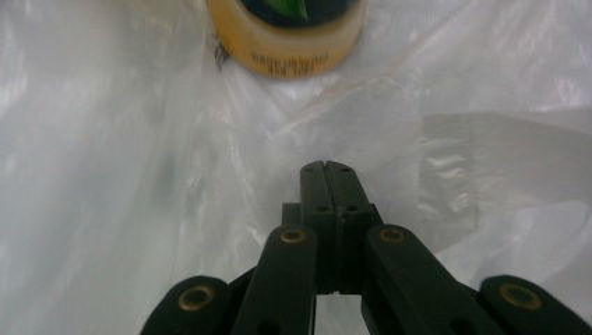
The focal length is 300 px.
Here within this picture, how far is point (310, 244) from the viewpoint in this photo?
0.221ft

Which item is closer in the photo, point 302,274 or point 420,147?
point 302,274

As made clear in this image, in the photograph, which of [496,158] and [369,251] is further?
[496,158]

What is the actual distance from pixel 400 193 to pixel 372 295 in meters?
0.071

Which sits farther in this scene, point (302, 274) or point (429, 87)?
point (429, 87)

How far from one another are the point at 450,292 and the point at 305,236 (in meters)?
0.031

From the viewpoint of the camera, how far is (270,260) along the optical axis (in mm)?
63

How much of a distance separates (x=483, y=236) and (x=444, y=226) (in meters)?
0.022

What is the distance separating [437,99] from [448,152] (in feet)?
0.086

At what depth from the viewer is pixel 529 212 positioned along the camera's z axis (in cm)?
13.9

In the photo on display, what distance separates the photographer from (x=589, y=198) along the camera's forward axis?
0.137 m

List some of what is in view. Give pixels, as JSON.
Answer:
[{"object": "plastic bag", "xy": [127, 173]}]

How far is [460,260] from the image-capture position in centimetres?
13.7

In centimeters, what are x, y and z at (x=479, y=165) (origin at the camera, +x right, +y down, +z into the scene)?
(8.5, -0.1, 13.9)

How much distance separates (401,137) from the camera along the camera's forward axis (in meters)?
0.137

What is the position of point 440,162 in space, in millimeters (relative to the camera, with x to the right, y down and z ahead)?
(65, -2, 136)

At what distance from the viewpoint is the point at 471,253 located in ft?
0.450

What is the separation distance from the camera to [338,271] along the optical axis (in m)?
0.078
